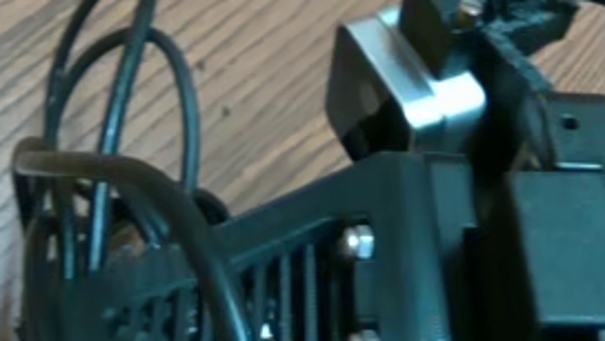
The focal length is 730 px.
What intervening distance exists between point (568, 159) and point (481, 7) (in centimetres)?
6.2

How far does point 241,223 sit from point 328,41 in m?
0.260

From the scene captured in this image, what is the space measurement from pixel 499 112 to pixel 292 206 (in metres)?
0.063

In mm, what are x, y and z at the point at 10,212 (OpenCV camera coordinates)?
(-113, 16, 272)

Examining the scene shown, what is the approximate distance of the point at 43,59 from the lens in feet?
1.007

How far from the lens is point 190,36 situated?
346mm

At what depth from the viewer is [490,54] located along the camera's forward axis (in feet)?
0.571

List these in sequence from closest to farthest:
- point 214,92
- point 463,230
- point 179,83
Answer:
point 463,230
point 179,83
point 214,92

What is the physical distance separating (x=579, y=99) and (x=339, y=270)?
0.052 m

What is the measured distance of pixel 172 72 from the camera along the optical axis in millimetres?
319

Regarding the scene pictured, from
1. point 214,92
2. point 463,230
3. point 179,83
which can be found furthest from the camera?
point 214,92

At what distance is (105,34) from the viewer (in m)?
0.319

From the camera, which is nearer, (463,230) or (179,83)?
(463,230)

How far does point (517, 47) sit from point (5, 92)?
209 mm

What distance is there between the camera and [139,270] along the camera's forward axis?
0.460ft

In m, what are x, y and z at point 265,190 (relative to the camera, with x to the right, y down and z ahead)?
(-0.017, 0.009, 0.329)

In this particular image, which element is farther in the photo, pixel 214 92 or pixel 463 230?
pixel 214 92

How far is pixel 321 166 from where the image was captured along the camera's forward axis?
34.9 cm

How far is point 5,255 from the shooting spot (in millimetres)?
265

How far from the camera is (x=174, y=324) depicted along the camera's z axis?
0.136 meters

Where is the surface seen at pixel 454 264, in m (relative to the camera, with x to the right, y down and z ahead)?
(0.026, 0.016, 0.127)

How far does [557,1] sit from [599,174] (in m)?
0.081
